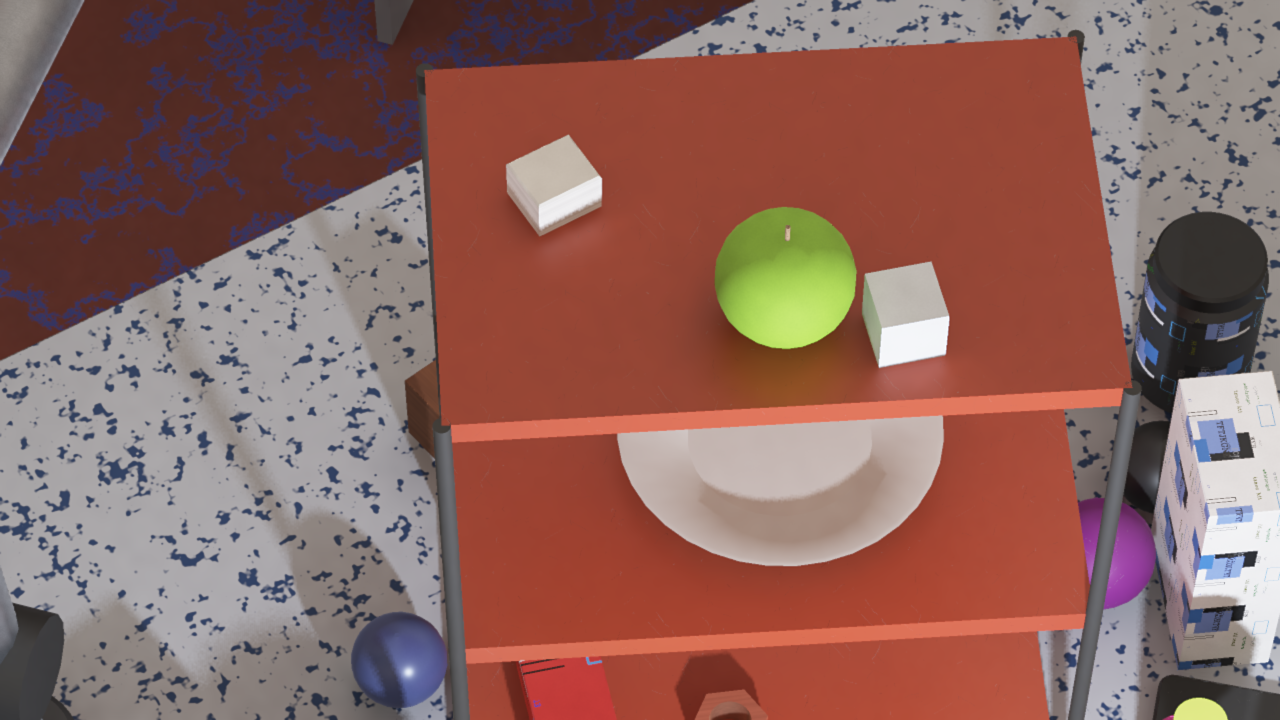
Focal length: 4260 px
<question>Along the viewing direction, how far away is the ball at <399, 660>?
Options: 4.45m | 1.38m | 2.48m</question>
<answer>2.48m</answer>
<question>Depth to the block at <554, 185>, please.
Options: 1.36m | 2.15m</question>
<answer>2.15m</answer>
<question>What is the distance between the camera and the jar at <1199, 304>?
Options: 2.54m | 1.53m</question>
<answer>2.54m</answer>
